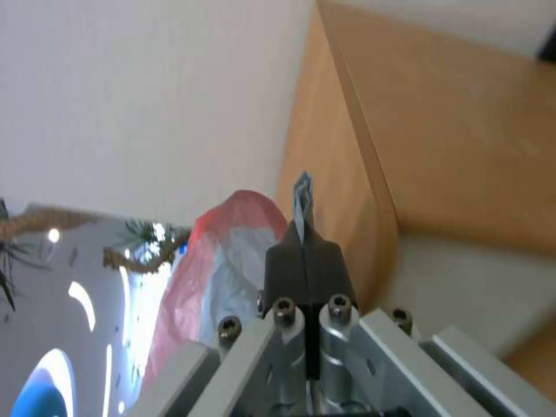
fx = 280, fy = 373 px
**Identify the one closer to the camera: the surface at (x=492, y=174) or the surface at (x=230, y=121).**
surface at (x=492, y=174)

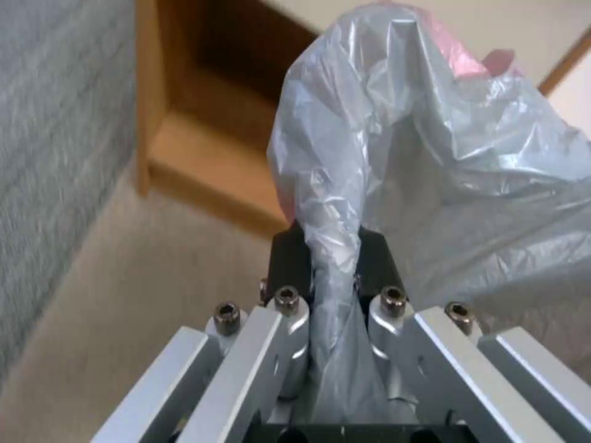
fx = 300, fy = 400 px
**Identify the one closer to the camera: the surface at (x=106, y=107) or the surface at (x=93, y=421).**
surface at (x=93, y=421)

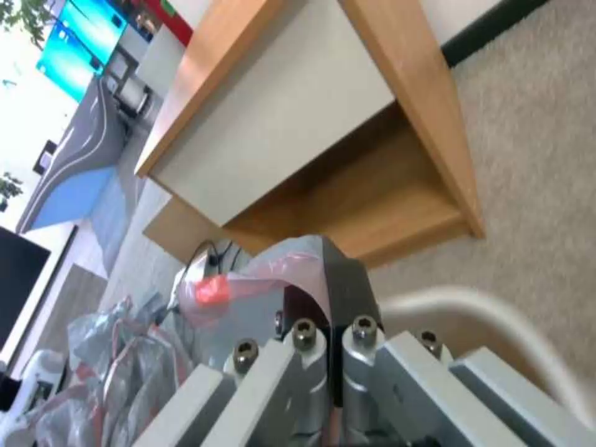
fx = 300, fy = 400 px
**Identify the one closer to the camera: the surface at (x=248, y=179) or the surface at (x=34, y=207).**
surface at (x=248, y=179)

